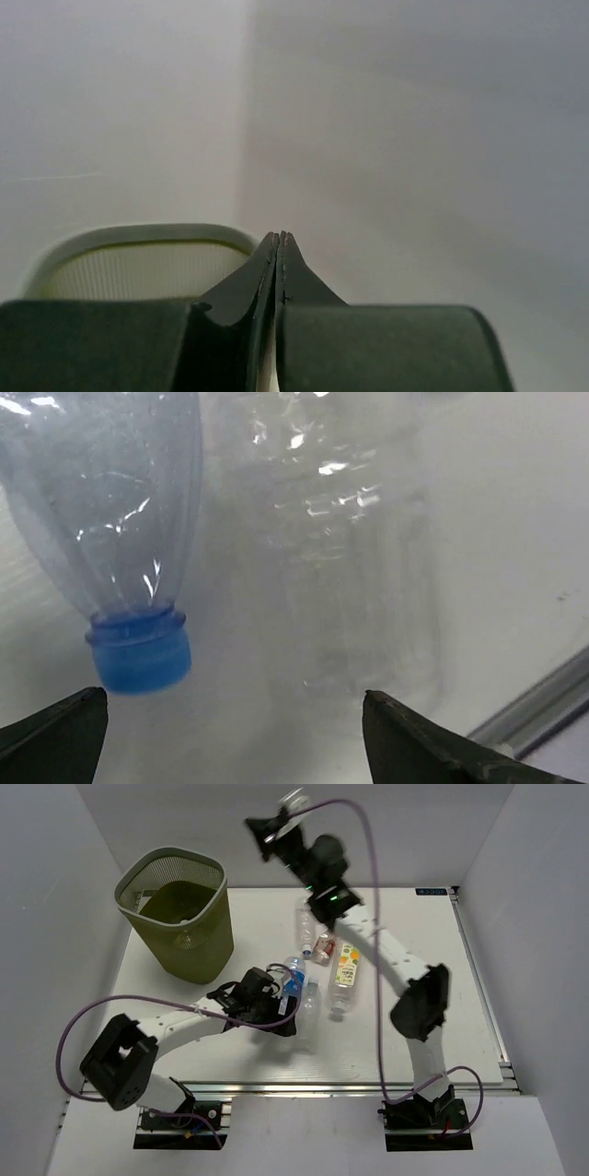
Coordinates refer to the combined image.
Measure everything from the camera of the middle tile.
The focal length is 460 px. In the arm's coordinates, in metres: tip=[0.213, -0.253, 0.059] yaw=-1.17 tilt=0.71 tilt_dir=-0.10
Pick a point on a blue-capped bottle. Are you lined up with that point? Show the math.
Blue-capped bottle: at (118, 505)
Where the gripper would land if it went straight down: (195, 663)
Offset right in the image ≈ -0.027 m
Offset up in the image ≈ 0.061 m
Image right, in the arm's axes = (cos(yaw), sin(yaw)) = (cos(-1.17), sin(-1.17)) = (0.390, -0.921)
Image up, in the arm's axes = (-sin(yaw), cos(yaw)) = (0.921, 0.390)
Move = offset right * image right + offset up * image up = -0.027 * (0.390, -0.921) + 0.061 * (0.921, 0.390) = (0.046, 0.049) m
New position = tip + move = (0.213, -0.253) + (0.046, 0.049) = (0.259, -0.204) m
Length of the move = sqrt(0.046^2 + 0.049^2) = 0.067 m
Lined up (within 0.02 m)? 0.067 >= 0.02, so no
